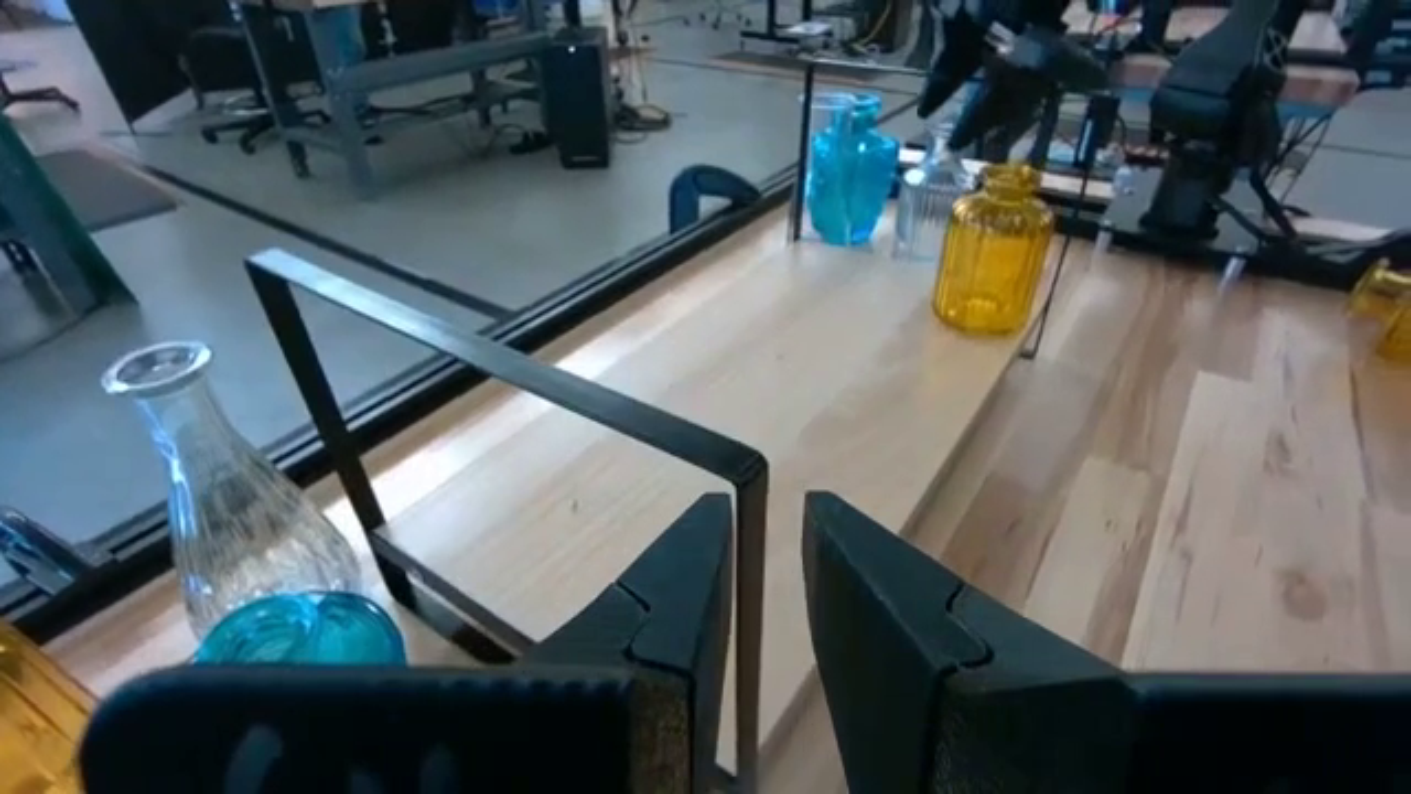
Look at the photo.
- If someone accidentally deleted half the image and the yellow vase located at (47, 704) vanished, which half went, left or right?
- left
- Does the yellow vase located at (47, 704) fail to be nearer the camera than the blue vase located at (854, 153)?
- no
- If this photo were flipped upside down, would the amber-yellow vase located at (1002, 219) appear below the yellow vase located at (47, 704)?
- yes
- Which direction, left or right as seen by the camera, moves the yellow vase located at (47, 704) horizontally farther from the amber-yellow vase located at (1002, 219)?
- left
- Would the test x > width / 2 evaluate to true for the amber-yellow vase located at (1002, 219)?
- yes
